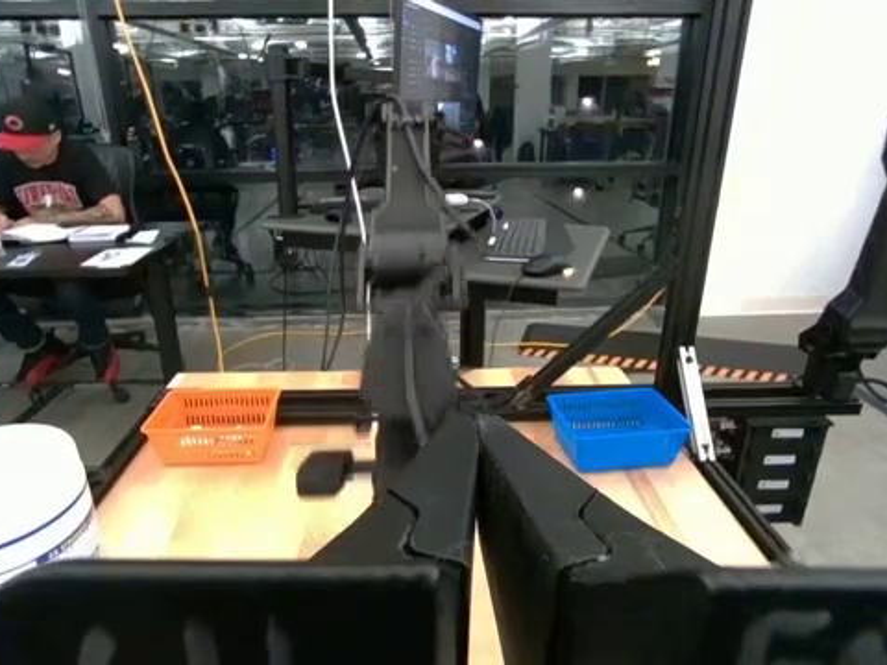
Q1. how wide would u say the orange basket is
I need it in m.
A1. roughly 0.158 m

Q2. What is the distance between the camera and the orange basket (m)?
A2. roughly 0.812 m

